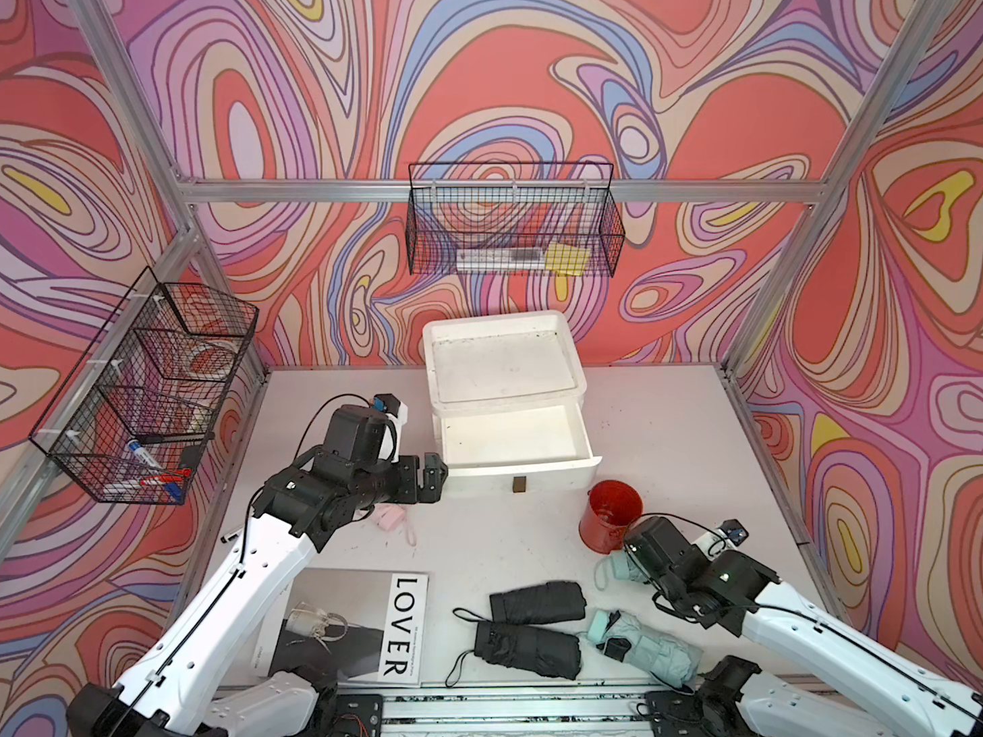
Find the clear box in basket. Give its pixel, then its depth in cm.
(505, 258), 82.8 cm
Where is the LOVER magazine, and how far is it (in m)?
(366, 625), 0.806 m
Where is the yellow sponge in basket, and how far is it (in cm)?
(560, 256), 92.6 cm
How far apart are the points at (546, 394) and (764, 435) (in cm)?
63.0
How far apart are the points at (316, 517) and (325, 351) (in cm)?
81.4
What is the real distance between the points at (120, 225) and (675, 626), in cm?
112.5
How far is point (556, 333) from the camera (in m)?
0.953
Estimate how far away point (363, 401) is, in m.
0.646
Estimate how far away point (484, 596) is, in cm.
87.4
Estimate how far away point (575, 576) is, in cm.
89.9
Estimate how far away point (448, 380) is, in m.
0.888
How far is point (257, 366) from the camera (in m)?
1.228
